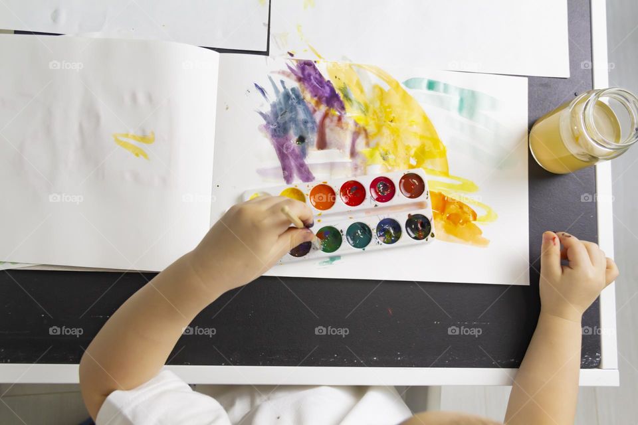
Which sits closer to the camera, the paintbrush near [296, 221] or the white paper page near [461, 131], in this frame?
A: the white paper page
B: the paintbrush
B
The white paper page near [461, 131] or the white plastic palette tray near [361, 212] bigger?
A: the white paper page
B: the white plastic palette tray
A
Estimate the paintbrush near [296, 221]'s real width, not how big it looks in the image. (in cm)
0.6 cm
